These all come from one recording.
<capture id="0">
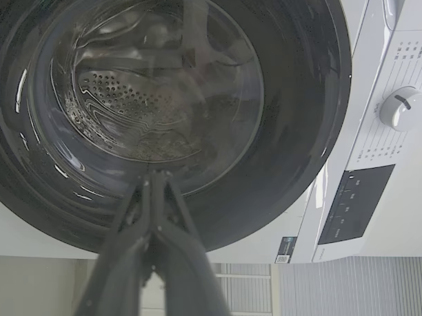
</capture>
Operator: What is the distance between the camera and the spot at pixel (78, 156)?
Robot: about 51.2 centimetres
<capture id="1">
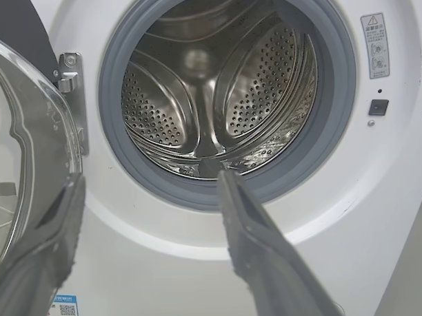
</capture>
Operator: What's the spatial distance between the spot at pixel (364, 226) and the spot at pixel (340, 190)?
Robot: about 6.9 centimetres
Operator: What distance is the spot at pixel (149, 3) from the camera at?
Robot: about 40.6 centimetres
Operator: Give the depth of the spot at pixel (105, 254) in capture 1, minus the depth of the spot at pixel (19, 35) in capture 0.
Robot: 16.2 centimetres
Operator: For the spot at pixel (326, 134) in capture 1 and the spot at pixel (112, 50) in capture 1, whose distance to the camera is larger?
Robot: the spot at pixel (326, 134) in capture 1
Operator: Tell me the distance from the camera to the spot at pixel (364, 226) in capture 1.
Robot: about 56.1 centimetres
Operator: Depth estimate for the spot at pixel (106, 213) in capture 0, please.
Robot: about 50.6 centimetres
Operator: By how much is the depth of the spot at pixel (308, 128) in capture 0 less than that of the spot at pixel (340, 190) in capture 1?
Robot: 10.3 centimetres
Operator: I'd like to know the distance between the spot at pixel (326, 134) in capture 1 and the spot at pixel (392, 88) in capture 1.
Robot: about 10.1 centimetres
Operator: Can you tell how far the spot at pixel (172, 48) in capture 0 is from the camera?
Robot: about 45.3 centimetres
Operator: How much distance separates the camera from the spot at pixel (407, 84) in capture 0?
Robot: about 47.7 centimetres
